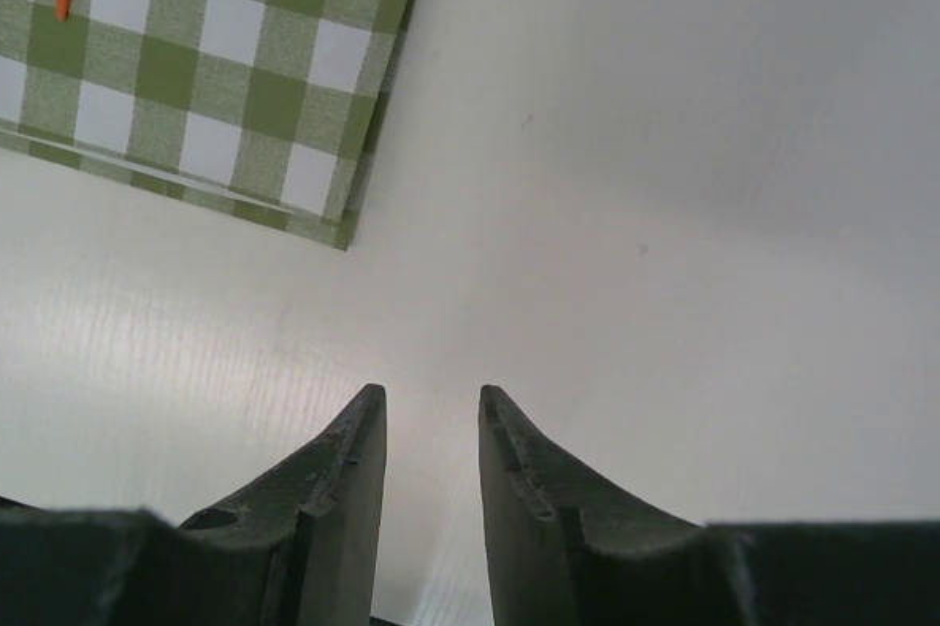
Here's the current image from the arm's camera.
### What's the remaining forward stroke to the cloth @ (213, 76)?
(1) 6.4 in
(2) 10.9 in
1

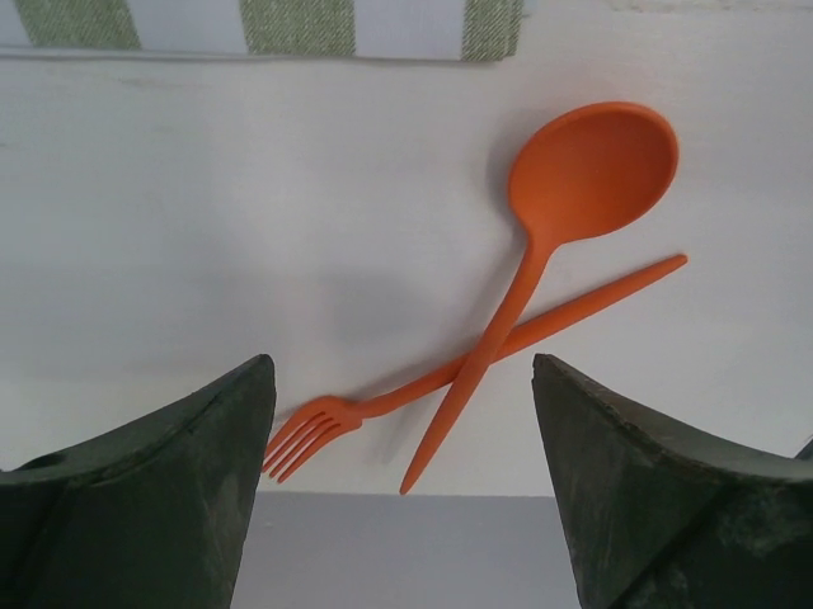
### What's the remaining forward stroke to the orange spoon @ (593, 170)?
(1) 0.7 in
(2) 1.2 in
2

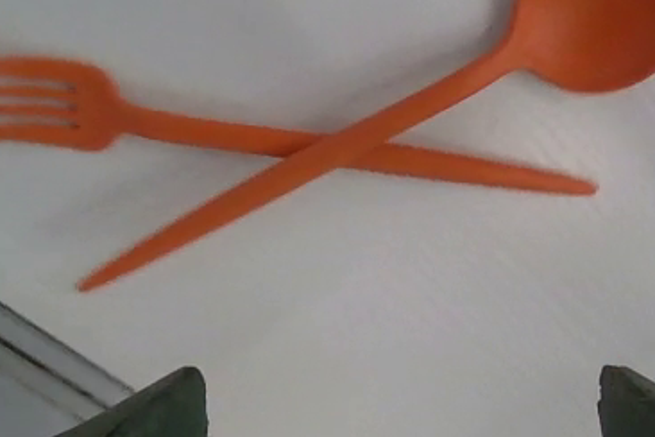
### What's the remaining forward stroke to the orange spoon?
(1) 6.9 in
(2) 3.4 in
2

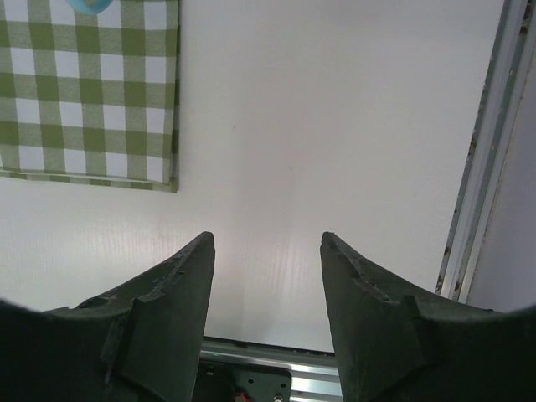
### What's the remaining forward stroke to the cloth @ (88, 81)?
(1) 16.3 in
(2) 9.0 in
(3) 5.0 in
2

